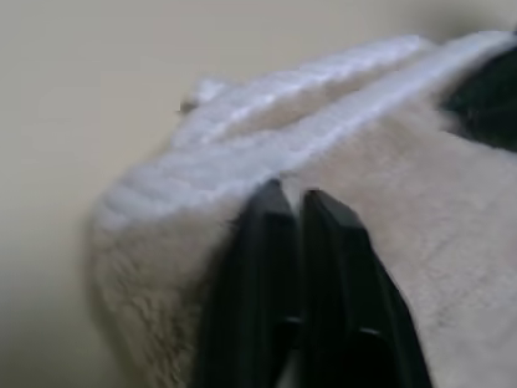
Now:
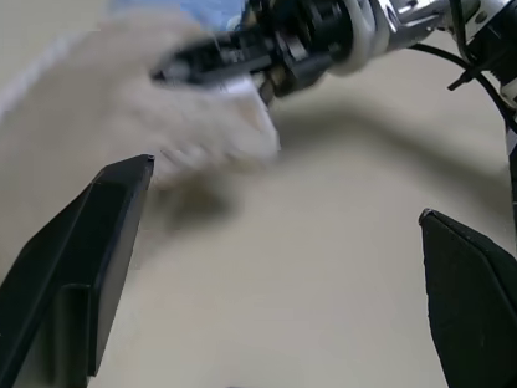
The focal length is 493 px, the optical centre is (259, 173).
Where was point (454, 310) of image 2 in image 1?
on the gripper
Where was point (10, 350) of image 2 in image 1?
on the gripper
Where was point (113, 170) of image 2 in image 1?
on the gripper
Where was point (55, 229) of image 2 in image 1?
on the gripper
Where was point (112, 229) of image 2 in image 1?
on the gripper
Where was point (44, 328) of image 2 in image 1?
on the gripper
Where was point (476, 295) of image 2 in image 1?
on the gripper
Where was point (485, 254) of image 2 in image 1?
on the gripper
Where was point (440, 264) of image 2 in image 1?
on the gripper
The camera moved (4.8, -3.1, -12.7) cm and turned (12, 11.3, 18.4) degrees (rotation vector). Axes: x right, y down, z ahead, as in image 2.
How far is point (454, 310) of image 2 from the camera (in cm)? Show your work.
Match in image 1: it moves with the camera, so can't triangulate
Estimated depth: about 10.5 cm
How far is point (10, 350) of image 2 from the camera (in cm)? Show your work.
Match in image 1: it moves with the camera, so can't triangulate
Estimated depth: about 6.5 cm
